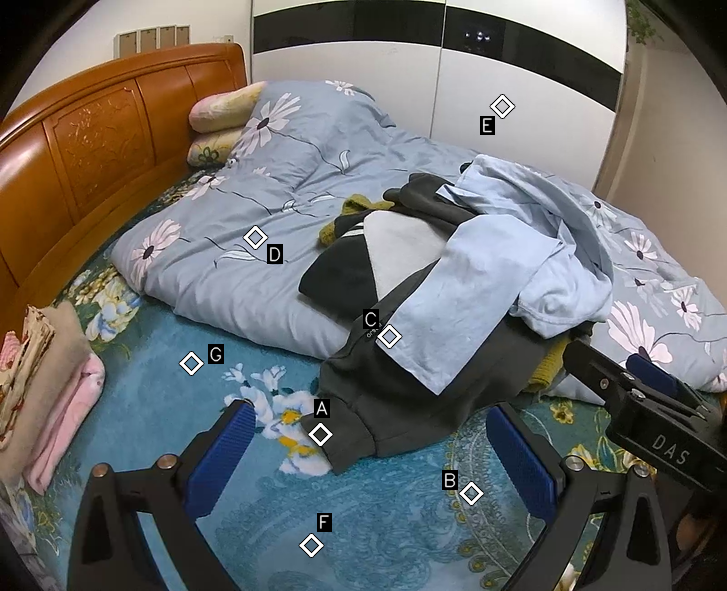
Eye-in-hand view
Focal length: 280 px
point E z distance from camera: 99.2 centimeters
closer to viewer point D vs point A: Point A
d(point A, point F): 12.6 centimeters
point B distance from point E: 158.8 centimeters
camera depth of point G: 34.2 centimeters
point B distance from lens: 24.4 centimeters
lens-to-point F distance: 20.7 centimeters
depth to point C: 26.9 centimeters
